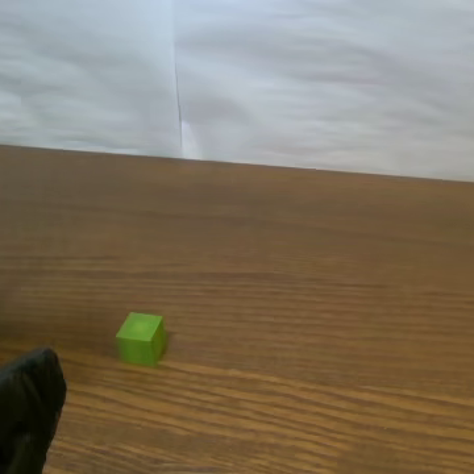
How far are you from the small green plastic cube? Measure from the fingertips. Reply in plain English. 22.9 centimetres away.
